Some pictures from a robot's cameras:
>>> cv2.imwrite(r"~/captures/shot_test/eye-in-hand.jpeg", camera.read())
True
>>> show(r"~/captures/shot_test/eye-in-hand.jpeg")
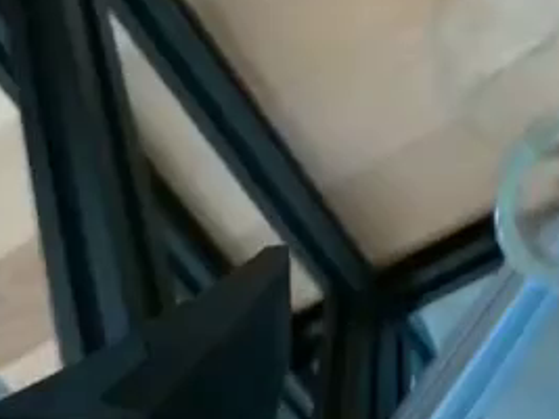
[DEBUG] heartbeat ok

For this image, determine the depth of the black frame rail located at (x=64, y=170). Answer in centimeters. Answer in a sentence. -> The z-distance from the camera to the black frame rail located at (x=64, y=170) is 16 cm.
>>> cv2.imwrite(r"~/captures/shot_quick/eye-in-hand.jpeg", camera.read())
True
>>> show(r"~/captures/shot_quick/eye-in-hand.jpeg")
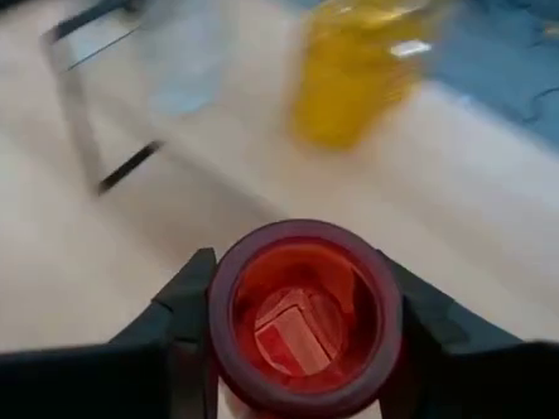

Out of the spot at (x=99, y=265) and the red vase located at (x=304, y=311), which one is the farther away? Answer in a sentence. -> From the camera's viewpoint, the farther of the spot at (x=99, y=265) and the red vase located at (x=304, y=311) is the spot at (x=99, y=265).
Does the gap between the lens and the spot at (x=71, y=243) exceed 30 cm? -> Yes.
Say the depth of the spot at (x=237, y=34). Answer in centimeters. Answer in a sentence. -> The range from the camera to the spot at (x=237, y=34) is 34 cm.
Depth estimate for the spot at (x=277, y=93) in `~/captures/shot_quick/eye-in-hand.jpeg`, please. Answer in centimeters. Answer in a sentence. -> The estimated depth of the spot at (x=277, y=93) in `~/captures/shot_quick/eye-in-hand.jpeg` from the camera is 31 cm.
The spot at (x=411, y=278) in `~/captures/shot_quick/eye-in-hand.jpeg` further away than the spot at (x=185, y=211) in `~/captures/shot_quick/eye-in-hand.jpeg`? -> No.
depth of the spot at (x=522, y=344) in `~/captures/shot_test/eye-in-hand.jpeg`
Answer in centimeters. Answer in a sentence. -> The camera is separated from the spot at (x=522, y=344) in `~/captures/shot_test/eye-in-hand.jpeg` by 25 cm.
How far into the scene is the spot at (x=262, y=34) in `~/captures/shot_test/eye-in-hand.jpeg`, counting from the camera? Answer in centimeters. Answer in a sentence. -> The spot at (x=262, y=34) in `~/captures/shot_test/eye-in-hand.jpeg` is at a depth of 27 cm.
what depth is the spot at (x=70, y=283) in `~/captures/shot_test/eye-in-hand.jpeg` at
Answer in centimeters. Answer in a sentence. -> The depth of the spot at (x=70, y=283) in `~/captures/shot_test/eye-in-hand.jpeg` is 15 cm.
